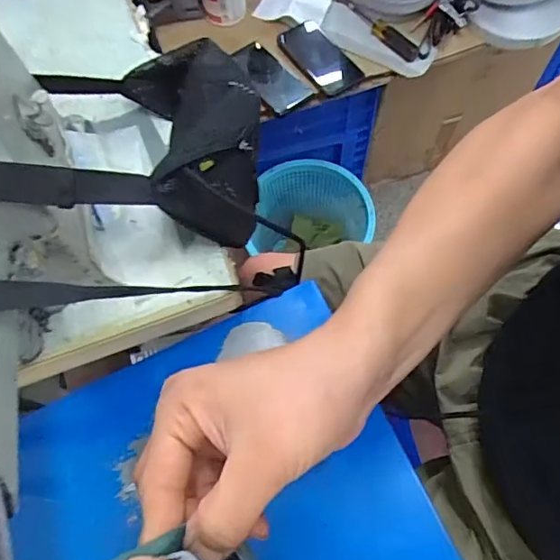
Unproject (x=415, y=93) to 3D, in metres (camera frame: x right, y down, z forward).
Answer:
(0.274, -0.378, 1.027)

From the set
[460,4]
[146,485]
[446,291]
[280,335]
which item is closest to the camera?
[146,485]

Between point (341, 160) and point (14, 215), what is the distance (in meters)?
0.86

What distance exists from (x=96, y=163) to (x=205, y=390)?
1.023 feet

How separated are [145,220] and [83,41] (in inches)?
9.01

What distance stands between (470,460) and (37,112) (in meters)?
0.47

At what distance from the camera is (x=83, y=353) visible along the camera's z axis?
0.44m

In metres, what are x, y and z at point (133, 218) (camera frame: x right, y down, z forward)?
(-0.131, -0.055, 0.463)

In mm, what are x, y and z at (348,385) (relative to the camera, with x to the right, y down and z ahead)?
(32, 50, 239)

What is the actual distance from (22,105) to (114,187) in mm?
87

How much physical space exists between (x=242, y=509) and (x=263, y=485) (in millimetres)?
13

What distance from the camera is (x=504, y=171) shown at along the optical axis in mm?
297

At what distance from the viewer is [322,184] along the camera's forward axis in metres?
1.08

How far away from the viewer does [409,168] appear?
1.28 metres

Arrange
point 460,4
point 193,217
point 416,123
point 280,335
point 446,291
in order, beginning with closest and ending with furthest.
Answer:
point 446,291
point 193,217
point 280,335
point 460,4
point 416,123

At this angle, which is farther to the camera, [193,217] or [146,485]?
[193,217]

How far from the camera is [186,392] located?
24.5cm

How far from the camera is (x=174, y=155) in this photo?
1.325 feet

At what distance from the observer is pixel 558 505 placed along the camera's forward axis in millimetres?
359

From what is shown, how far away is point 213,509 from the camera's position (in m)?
0.22

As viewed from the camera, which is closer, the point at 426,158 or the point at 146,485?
the point at 146,485

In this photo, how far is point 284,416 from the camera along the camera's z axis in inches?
8.75

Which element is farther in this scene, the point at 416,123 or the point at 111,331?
the point at 416,123
